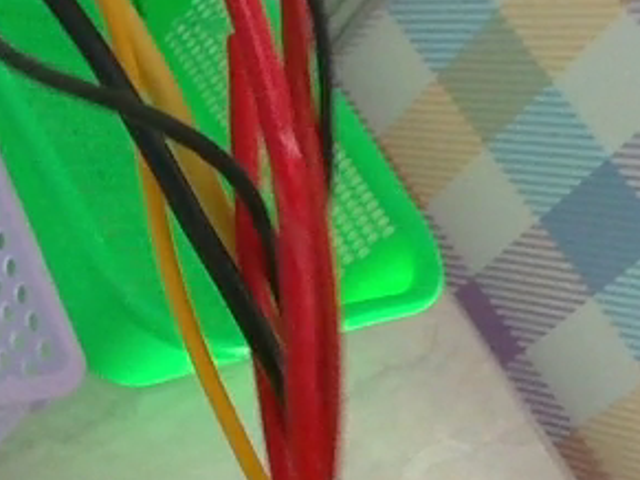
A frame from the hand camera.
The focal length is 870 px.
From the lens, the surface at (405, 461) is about 57.7cm away.
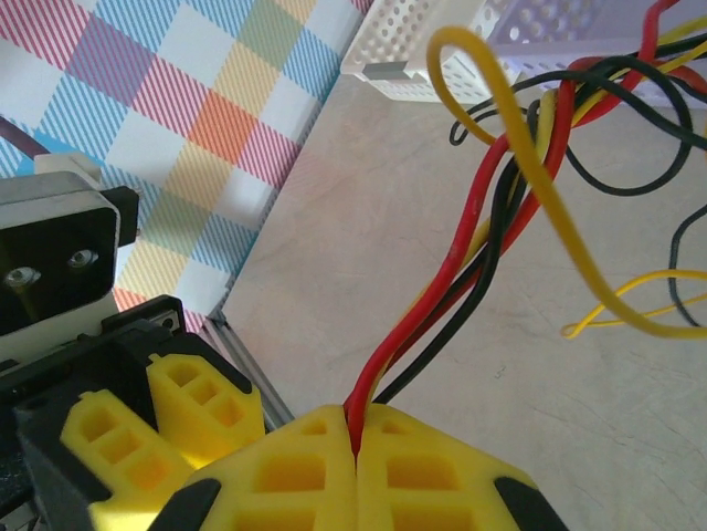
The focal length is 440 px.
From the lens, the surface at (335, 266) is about 52.7cm away.
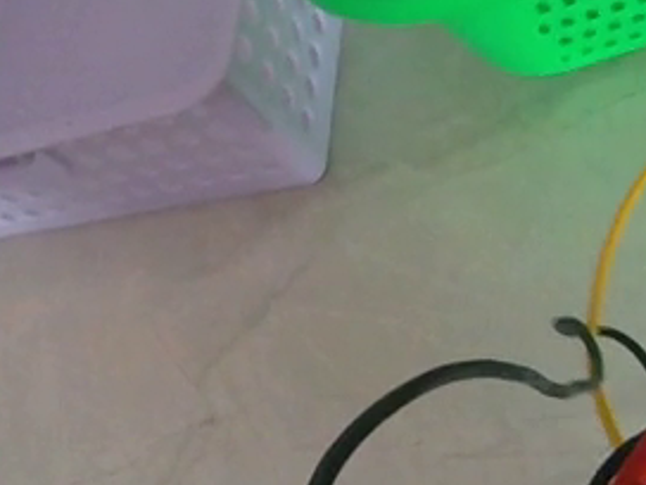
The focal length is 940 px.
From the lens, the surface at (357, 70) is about 36.6cm away.
